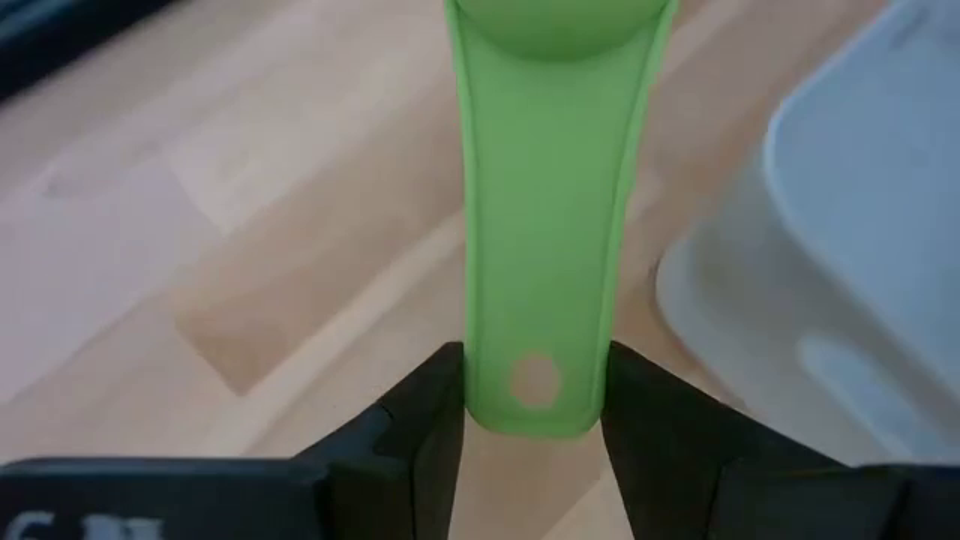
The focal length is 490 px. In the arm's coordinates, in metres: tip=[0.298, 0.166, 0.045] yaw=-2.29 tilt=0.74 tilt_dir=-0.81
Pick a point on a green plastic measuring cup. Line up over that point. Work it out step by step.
Green plastic measuring cup: at (548, 210)
Going straight down, the gripper lands at: (529, 359)
Offset right in the picture ≈ 0.000 m
Offset up in the picture ≈ 0.023 m
Picture right, in the arm's axes = (cos(yaw), sin(yaw)) = (cos(-2.29), sin(-2.29)) = (-0.659, -0.752)
Picture up, in the arm's axes = (-sin(yaw), cos(yaw)) = (0.752, -0.659)
Move = offset right · picture right + offset up · picture up = 0.000 · (-0.659, -0.752) + 0.023 · (0.752, -0.659) = (0.017, -0.015) m
New position = tip + move = (0.298, 0.166) + (0.017, -0.015) = (0.315, 0.151) m
Length of the move = √(0.017² + (-0.015)²) = 0.023 m
Lined up before the move (within 0.02 m)? 0.023 ≥ 0.02, so no
